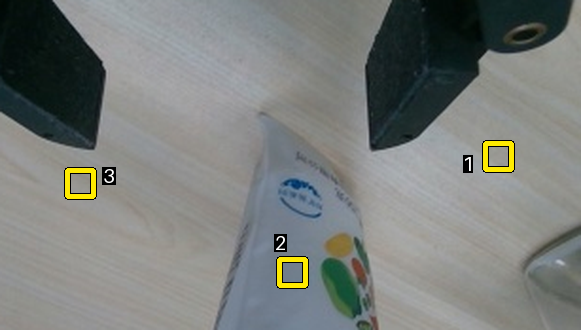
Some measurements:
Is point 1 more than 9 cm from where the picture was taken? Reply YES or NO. YES.
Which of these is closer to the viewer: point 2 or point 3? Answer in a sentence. I'd say point 2.
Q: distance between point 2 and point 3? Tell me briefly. Roughly 14.7 cm in a straight line.
